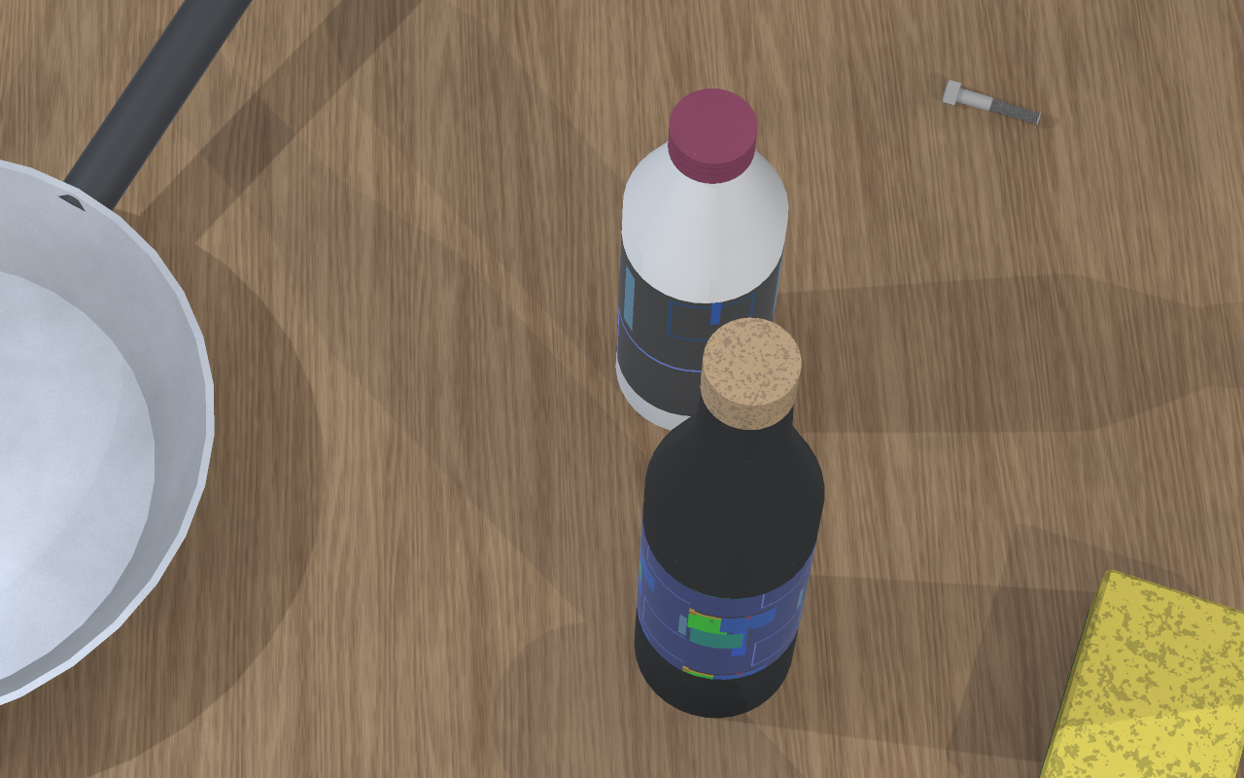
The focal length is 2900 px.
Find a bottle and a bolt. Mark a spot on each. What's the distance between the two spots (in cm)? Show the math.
Bottle: pixel (729, 531), depth ~ 93.8 cm
Bolt: pixel (985, 102), depth ~ 118.9 cm
Offset in the image plane ~ 20.0 cm
Depth offset = 118.9 - 93.8 = 25.1 cm
Distance = sqrt(offset in the image plane**2 + depth offset**2) = sqrt(20.0**2 + 25.1**2) = 32.1 cm
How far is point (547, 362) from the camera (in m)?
1.139
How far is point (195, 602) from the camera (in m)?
1.090
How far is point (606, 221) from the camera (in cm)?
116.8
